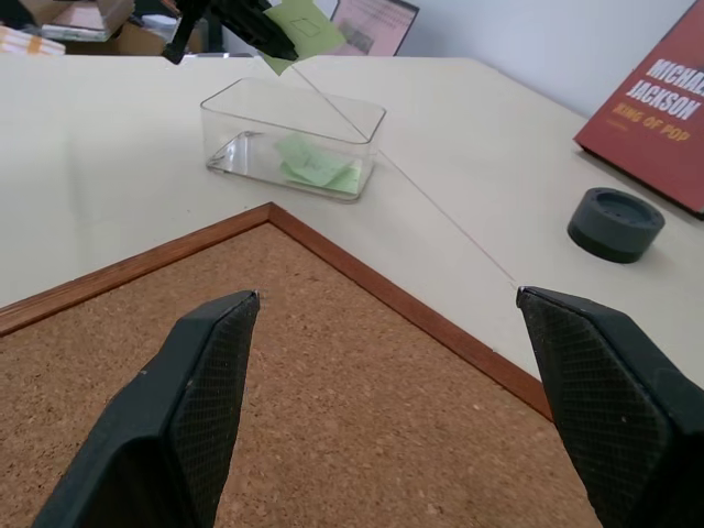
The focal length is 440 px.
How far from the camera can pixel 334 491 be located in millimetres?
176

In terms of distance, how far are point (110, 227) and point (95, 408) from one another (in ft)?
0.50

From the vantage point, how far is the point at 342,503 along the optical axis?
0.567 feet

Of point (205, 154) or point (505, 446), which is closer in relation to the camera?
point (505, 446)

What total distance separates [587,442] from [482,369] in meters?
0.17

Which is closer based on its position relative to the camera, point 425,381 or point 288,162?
point 425,381

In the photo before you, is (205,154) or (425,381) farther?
(205,154)

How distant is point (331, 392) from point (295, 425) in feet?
0.08

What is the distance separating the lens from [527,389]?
8.99 inches

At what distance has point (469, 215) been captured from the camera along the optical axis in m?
0.39

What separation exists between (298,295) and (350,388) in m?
0.07

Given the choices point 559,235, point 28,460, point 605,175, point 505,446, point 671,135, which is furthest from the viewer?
point 605,175

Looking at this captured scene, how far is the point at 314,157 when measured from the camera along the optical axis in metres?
0.37

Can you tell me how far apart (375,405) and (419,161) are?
1.025 ft

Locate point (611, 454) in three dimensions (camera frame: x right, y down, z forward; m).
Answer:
(0.042, 0.030, 0.067)

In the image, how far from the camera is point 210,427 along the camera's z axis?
2.74 inches

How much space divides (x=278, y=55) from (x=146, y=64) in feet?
1.09

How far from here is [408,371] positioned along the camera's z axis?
229mm

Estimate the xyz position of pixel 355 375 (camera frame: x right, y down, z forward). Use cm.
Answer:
(0.4, 5.8, 22.2)

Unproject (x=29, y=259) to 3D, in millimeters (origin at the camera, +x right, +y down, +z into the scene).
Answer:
(-200, -3, 267)

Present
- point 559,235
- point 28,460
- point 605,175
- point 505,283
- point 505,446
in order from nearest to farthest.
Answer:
point 28,460
point 505,446
point 505,283
point 559,235
point 605,175

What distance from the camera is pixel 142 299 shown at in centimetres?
24.6

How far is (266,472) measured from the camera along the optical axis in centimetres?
17.8
